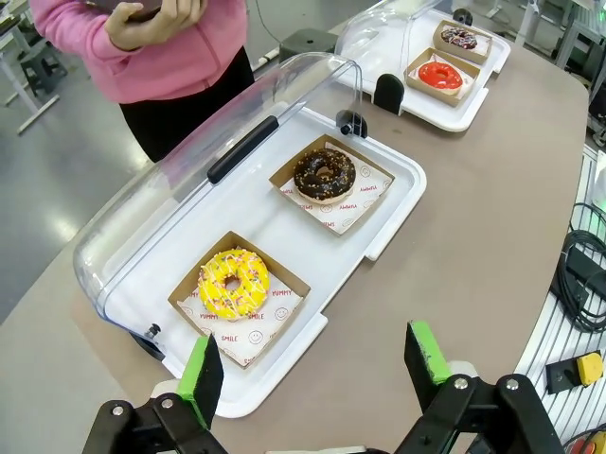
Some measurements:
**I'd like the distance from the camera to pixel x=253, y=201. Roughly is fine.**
Pixel x=253, y=201 sits about 52cm away.

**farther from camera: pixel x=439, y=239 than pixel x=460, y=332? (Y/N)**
Y.

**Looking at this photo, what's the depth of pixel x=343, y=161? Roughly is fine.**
It's about 51cm away.

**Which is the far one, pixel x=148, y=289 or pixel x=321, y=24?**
Probably pixel x=321, y=24.

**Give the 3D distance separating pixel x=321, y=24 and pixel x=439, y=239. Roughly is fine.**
approx 247cm

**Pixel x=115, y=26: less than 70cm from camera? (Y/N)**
Y.

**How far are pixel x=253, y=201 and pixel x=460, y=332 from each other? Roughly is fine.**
Roughly 36cm.

